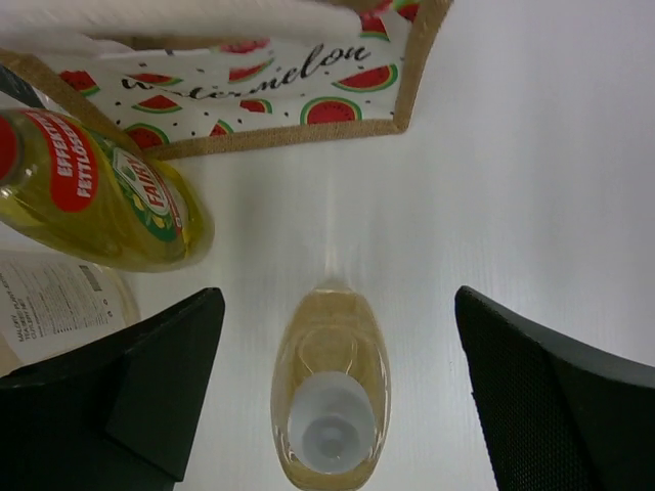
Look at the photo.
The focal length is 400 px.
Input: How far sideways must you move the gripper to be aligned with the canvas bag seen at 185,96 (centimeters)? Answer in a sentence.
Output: Compared with the fingertips, the canvas bag seen at 185,96 sits off to the side by 10 centimeters left.
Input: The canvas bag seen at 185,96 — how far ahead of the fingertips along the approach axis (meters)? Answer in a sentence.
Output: Along the gripper's pointing direction, the canvas bag seen at 185,96 lies ahead of the fingertips by 0.16 meters.
